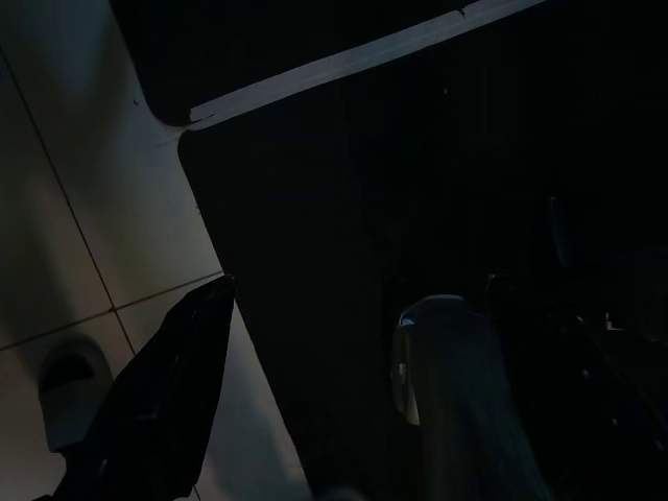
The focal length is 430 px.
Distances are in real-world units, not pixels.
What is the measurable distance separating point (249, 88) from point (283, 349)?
0.366 meters

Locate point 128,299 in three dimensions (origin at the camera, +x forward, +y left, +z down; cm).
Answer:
(57.6, 28.4, 6.7)

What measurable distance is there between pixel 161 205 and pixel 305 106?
23.5 cm

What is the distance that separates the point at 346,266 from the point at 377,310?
0.265 feet

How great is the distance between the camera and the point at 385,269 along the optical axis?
62.3 centimetres

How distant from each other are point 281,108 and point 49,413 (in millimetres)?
495

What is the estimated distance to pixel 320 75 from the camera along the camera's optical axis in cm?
56.8

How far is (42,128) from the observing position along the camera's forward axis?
0.542 m

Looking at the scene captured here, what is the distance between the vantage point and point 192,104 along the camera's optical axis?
56.3 cm

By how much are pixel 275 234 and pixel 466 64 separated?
368 millimetres

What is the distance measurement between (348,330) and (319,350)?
0.051m

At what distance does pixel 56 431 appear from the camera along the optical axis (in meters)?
0.528

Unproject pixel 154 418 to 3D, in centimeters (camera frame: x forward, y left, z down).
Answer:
(6.7, 2.9, 2.7)

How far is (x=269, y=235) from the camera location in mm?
599

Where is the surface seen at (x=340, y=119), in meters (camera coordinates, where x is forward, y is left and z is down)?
(0.586, -0.004, -0.179)

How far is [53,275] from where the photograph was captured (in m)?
0.556

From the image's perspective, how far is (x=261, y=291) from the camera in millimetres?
608

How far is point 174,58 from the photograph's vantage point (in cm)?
55.3
